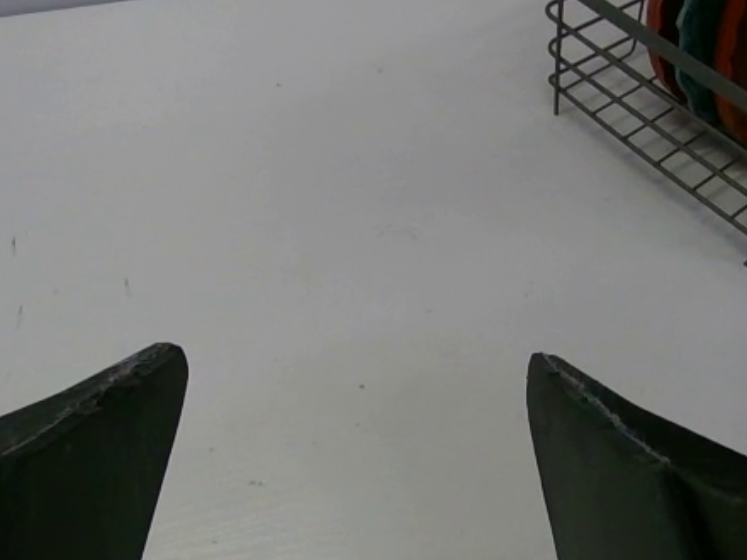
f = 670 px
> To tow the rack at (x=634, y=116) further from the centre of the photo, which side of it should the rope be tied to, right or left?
right
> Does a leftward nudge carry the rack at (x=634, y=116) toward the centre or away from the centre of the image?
toward the centre
